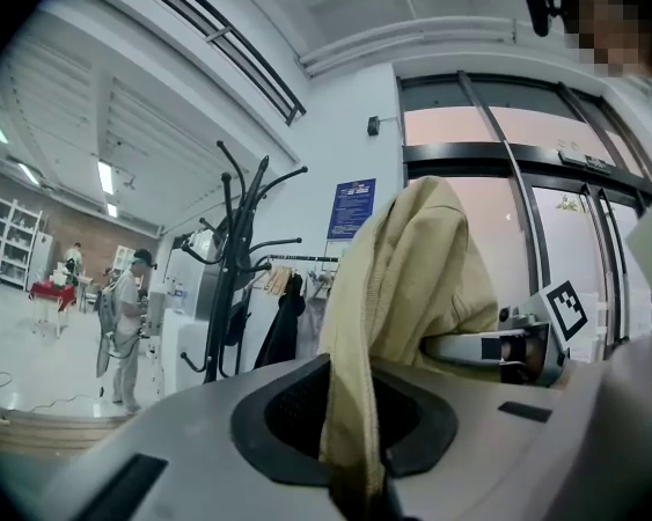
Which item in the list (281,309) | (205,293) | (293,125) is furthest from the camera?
(293,125)

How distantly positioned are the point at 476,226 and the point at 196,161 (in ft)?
9.530

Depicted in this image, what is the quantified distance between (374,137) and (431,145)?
20.26 inches

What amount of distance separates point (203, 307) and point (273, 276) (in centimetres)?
62.0

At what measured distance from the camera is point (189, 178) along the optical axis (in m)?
2.061

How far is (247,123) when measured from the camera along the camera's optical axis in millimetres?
1183

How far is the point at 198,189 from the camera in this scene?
7.651 feet

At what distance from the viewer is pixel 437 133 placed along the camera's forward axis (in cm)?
131.6

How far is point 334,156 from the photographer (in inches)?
55.24

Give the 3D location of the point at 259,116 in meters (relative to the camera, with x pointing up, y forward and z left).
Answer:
(1.201, 1.190, 0.553)

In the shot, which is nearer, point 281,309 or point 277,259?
point 281,309

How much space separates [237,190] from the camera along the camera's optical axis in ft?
6.701

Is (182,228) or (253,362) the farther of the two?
(182,228)

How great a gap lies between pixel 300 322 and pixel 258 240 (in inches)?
34.37

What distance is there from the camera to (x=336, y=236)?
3.742ft

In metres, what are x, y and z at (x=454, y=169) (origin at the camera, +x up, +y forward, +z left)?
(0.773, 1.165, -1.053)

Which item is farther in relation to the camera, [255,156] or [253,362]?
[255,156]

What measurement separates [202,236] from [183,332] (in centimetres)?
74.7

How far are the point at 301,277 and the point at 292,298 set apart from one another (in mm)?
127

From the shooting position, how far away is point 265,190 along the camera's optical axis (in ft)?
1.704

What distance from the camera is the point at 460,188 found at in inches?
45.04

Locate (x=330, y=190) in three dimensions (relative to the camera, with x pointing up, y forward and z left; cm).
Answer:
(53.8, 129.6, -3.3)

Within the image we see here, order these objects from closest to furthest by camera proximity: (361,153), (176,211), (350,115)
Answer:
(361,153) → (350,115) → (176,211)
